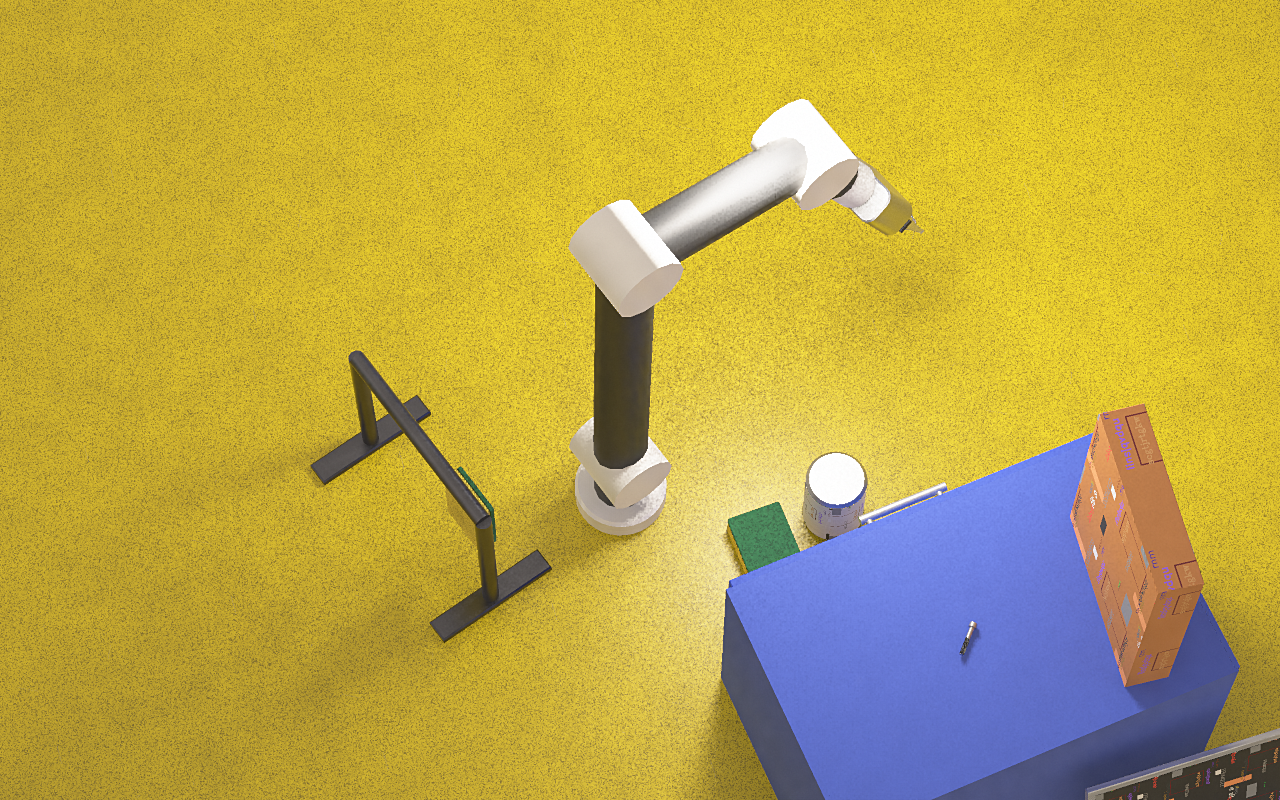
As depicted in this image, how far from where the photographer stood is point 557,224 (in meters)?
4.673

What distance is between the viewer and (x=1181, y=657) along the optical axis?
13.523ft

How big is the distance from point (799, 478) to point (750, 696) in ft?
1.196

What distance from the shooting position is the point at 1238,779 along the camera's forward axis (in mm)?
4217

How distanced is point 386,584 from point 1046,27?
1.138 meters

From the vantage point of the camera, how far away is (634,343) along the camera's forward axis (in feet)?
13.319

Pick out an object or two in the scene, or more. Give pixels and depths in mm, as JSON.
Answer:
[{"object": "can", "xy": [834, 494], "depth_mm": 4403}]

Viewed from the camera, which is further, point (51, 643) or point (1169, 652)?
point (51, 643)

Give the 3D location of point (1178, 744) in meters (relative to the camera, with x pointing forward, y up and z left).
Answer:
(4.296, -0.401, -0.627)

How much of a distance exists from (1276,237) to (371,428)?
1.169 m

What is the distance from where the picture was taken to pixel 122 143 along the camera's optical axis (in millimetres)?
4720

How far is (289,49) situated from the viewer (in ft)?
15.668

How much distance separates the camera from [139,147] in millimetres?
4718

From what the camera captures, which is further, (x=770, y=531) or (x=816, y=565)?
(x=770, y=531)

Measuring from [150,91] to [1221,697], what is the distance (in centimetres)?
158.8

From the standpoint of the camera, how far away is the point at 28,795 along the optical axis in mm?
4367

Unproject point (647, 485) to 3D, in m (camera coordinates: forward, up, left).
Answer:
(4.411, -0.102, -0.009)

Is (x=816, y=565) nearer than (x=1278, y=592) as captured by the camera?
Yes
